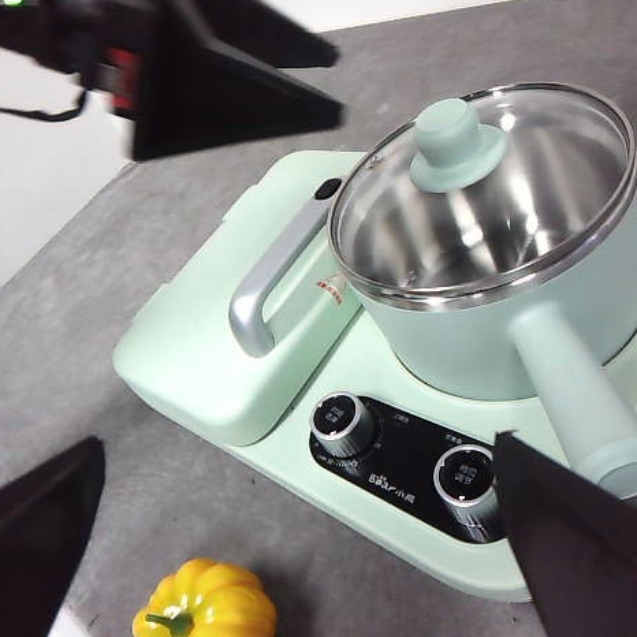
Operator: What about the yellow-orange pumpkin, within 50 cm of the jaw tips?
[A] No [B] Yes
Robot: B
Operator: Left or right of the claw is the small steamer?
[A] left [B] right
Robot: B
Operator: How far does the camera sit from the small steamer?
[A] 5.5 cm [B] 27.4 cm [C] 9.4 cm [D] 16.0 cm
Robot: B
